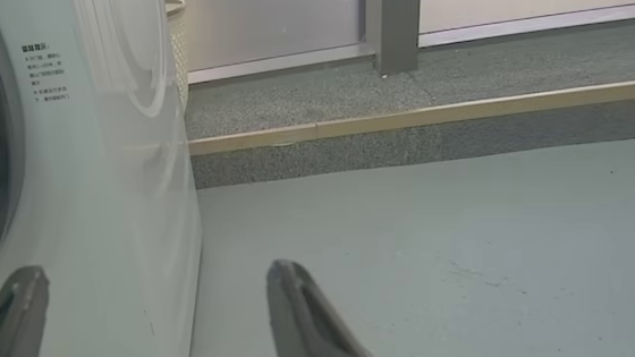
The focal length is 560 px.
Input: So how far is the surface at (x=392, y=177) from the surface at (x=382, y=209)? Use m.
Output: 0.126
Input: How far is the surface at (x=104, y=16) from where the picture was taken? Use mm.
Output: 471
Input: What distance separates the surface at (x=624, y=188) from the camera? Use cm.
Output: 117.1
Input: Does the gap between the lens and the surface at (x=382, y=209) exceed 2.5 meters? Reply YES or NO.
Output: NO
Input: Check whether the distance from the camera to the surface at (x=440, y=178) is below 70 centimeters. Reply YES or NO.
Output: NO
